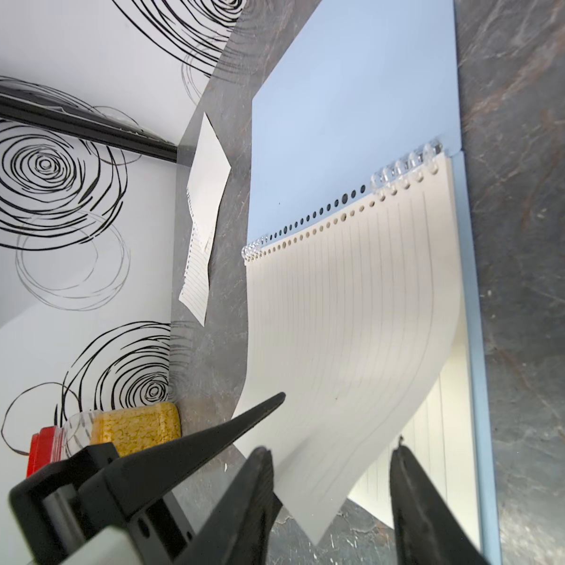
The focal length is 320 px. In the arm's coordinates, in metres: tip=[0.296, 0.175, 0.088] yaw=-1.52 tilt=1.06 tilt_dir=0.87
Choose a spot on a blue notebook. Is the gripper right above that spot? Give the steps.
Blue notebook: at (357, 97)
Where the gripper would land: (475, 421)
Error right in the image ≈ -0.067 m
Error up in the image ≈ 0.193 m
Image right, in the arm's axes = (cos(yaw), sin(yaw)) = (cos(-1.52), sin(-1.52)) = (0.051, -0.999)
Image up, in the arm's axes = (-sin(yaw), cos(yaw)) = (0.999, 0.051)
Move = error right · image right + error up · image up = -0.067 · (0.051, -0.999) + 0.193 · (0.999, 0.051) = (0.189, 0.077) m
Target = tip + move = (0.296, 0.175) + (0.189, 0.077) = (0.485, 0.252) m
Length of the move = √(0.189² + 0.077²) = 0.204 m
Lined up (within 0.02 m)? 0.204 ≥ 0.02, so no
